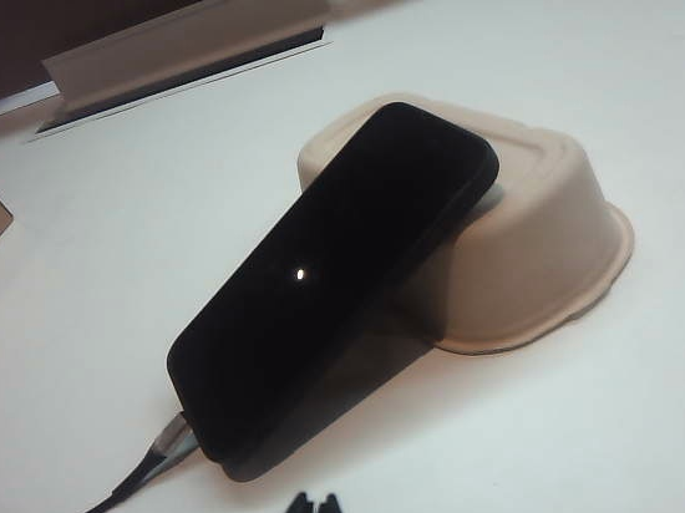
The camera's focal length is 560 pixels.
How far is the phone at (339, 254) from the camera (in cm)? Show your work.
Physical span ≈ 16.4 cm
Edges: (191, 425), (452, 125)
Span in the image = sqrt((452 - 191)^2 + (425 - 125)^2) = 398 px
Distance = focal length * physical span / span in the image = 560 * 16.4 / 398 = 23.1 cm
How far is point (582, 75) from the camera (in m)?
0.379
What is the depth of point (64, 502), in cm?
25.4
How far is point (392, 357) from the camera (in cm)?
25.4
